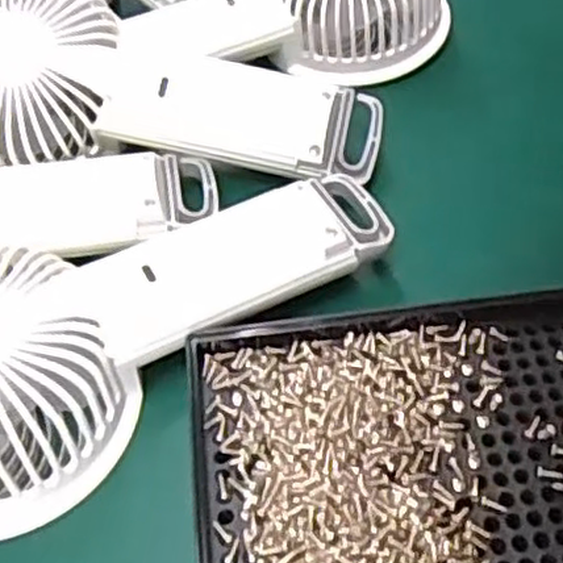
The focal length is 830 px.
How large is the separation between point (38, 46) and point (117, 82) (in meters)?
0.031

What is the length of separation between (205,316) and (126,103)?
9.6 centimetres

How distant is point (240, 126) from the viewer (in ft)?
1.030

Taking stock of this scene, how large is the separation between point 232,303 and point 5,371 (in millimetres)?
71

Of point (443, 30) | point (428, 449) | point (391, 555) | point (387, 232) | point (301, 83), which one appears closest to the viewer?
point (391, 555)

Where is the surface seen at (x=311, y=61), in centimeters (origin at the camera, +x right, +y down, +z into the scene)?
(1.3, -9.9, 36.5)

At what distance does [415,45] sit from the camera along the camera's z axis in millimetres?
362

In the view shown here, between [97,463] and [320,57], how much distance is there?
0.201 meters

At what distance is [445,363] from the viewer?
0.262m

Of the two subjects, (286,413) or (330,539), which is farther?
(286,413)

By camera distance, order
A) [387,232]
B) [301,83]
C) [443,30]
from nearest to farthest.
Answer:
[387,232] < [301,83] < [443,30]

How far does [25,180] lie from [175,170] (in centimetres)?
5.5

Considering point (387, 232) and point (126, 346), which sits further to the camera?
point (387, 232)

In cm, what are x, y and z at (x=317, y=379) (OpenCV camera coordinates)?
(1.1, 3.0, 25.7)

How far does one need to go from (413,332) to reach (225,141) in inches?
4.13

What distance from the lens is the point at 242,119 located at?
31.5 cm

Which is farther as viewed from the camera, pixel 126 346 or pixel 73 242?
pixel 73 242

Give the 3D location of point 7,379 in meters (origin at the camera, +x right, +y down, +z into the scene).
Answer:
(-0.080, 0.028, 0.244)

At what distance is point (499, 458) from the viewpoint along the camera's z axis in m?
0.243

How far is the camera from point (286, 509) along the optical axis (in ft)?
0.759

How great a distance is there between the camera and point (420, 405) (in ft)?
0.828

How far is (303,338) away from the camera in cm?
26.8

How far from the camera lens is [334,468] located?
234 mm
